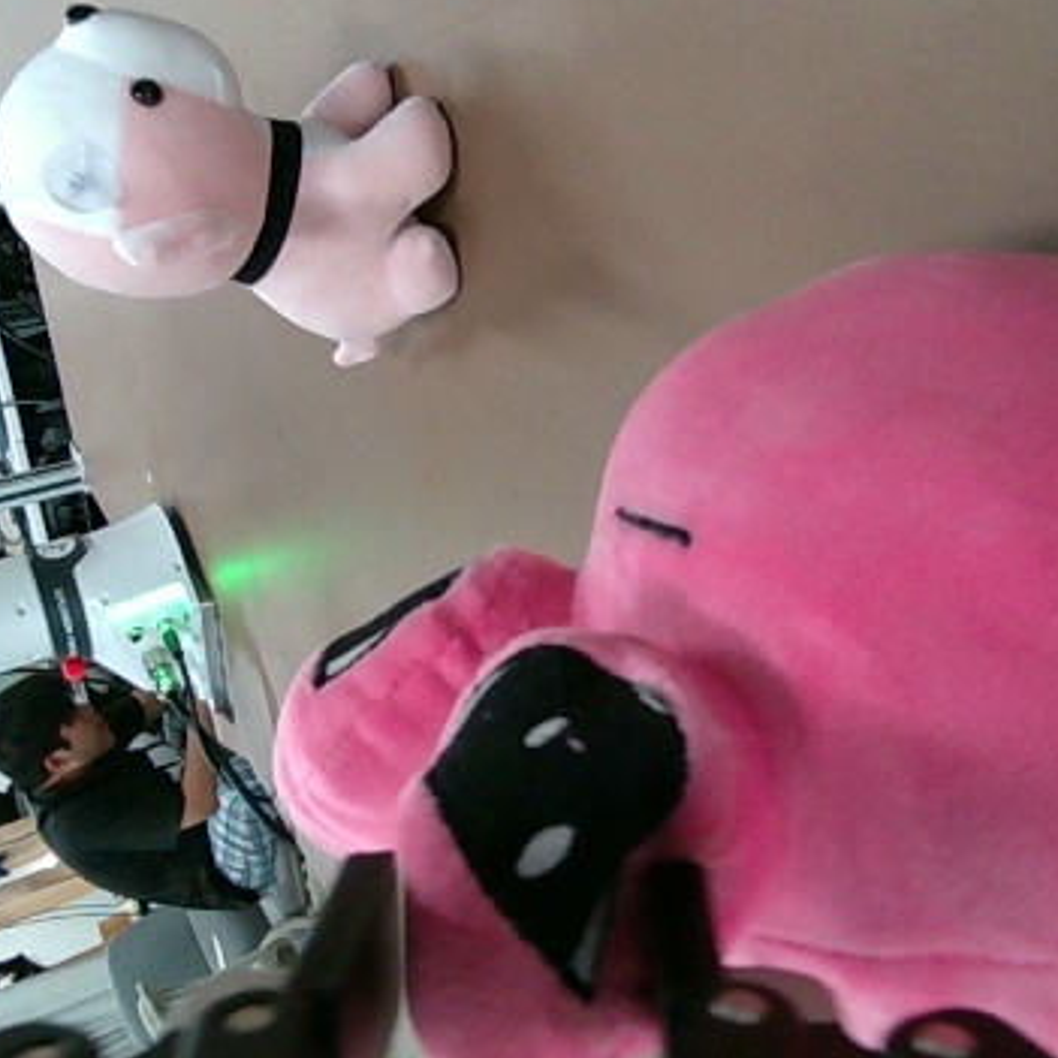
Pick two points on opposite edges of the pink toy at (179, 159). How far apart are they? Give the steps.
Physical size ~ 18.1 cm
Edges: (0, 104), (446, 242)
Size in pixels = sqrt((446 - 0)**2 + (242 - 104)**2) = 467 px
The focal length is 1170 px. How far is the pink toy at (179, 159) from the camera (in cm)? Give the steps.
Distance = focal length * physical size / size in pixels = 1170 * 18.1 / 467 = 45.3 cm
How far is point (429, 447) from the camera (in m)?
0.615
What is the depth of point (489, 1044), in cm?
13.6
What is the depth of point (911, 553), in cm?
17.0
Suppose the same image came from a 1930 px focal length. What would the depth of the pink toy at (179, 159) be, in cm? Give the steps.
Distance = focal length * physical size / size in pixels = 1930 * 18.1 / 467 = 74.8 cm
